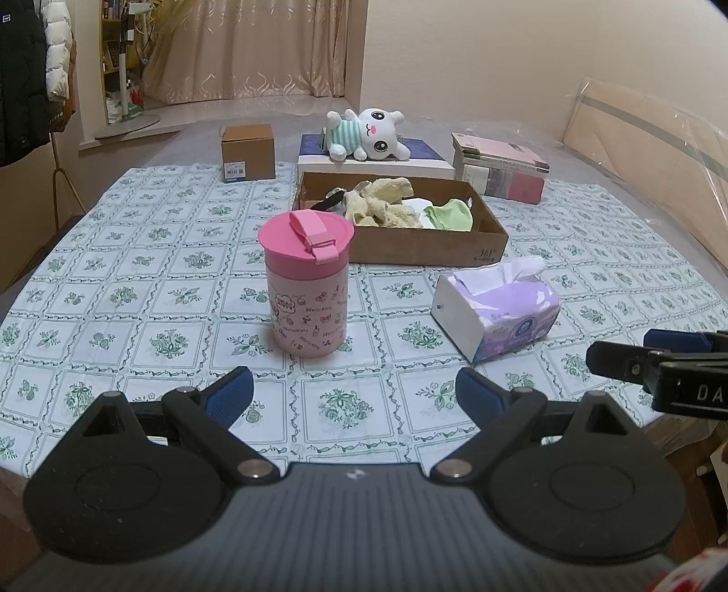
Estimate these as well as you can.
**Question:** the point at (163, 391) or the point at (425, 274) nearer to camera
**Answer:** The point at (163, 391).

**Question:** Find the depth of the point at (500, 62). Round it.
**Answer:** Roughly 131 cm.

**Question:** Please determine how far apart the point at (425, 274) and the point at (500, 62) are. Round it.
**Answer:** I get 151 cm.

